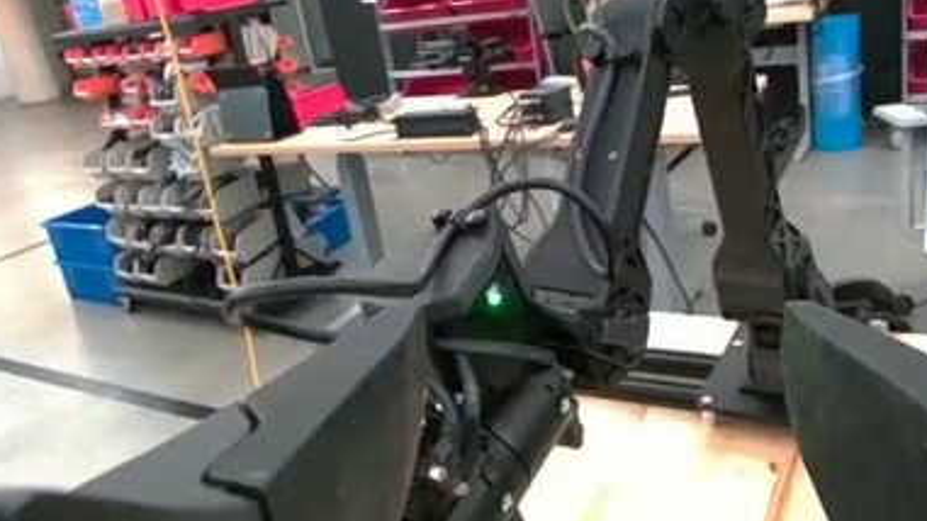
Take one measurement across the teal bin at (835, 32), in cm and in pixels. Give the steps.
Real size ≈ 69.5 cm
Edge pixels: (838, 15), (838, 149)
Size in pixels = 149 − 15 = 134 px
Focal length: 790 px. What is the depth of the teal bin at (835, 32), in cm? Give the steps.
Distance = focal length × real size / size in pixels = 790 × 69.5 / 134 = 409.7 cm
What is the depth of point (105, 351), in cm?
306.2
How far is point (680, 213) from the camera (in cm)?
348.9
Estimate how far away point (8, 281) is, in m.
3.999
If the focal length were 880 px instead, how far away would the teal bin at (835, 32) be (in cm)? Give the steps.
Distance = focal length × real size / size in pixels = 880 × 69.5 / 134 = 456.4 cm
